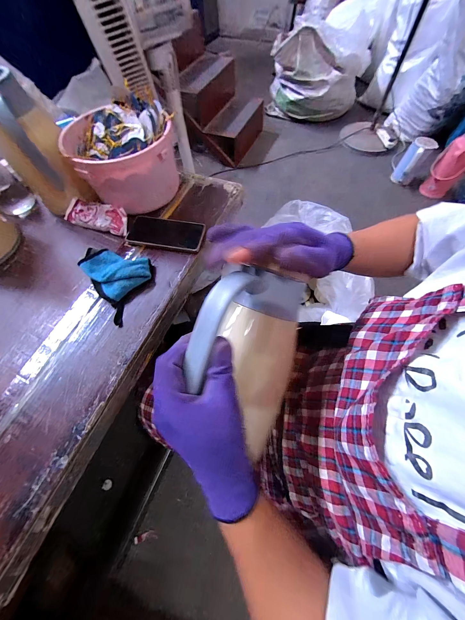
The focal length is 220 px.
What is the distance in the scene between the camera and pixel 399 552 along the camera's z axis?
0.149 meters

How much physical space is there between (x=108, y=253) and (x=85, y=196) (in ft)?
0.637

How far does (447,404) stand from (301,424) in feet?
0.586

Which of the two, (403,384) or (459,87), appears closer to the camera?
(403,384)

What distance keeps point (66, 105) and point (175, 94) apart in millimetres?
1750

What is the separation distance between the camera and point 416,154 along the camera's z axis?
142.5 centimetres

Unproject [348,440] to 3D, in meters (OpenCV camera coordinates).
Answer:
(0.098, 0.110, 0.188)

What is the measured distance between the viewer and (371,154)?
1726 millimetres

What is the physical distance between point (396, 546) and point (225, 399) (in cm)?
15.1

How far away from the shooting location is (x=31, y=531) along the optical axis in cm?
29.1

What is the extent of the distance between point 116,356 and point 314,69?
249.7cm

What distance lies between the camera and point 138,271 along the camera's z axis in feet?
1.408

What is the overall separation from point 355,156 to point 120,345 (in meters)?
2.159

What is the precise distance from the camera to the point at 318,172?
5.632ft

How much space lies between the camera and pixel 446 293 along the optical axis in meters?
0.202

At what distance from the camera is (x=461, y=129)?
1.370m

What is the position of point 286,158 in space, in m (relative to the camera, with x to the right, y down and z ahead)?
(0.420, -1.188, 1.738)

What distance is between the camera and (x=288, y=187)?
5.724 feet

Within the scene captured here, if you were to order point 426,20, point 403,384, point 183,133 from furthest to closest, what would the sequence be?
point 426,20 → point 183,133 → point 403,384

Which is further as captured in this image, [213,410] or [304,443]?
[304,443]

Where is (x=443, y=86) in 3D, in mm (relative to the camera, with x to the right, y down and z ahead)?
(1334, -1413, 1406)

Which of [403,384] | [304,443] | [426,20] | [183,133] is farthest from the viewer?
[426,20]

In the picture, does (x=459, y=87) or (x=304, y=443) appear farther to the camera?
(x=459, y=87)
